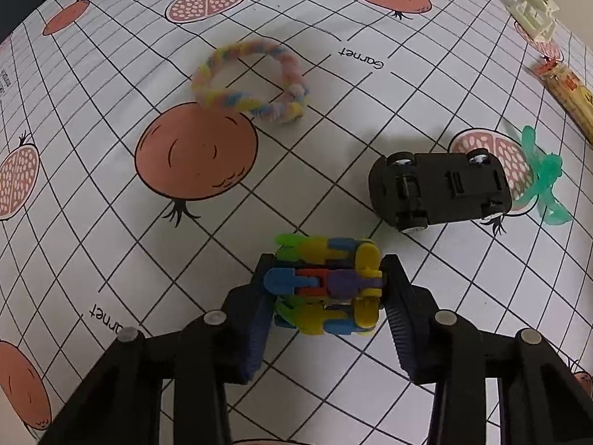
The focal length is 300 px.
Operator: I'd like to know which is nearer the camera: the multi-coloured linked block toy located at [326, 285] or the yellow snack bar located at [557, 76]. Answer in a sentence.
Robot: Of the two, the multi-coloured linked block toy located at [326, 285] and the yellow snack bar located at [557, 76], the one nearest the camera is the multi-coloured linked block toy.
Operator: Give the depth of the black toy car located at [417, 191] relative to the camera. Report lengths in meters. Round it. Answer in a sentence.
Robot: From where the picture was taken, the black toy car located at [417, 191] is about 0.12 m away.
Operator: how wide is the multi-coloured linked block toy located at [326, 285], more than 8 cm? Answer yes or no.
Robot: no
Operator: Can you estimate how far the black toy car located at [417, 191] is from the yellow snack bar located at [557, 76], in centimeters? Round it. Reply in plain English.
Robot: Straight-line distance, the yellow snack bar located at [557, 76] to the black toy car located at [417, 191]: 19 cm.
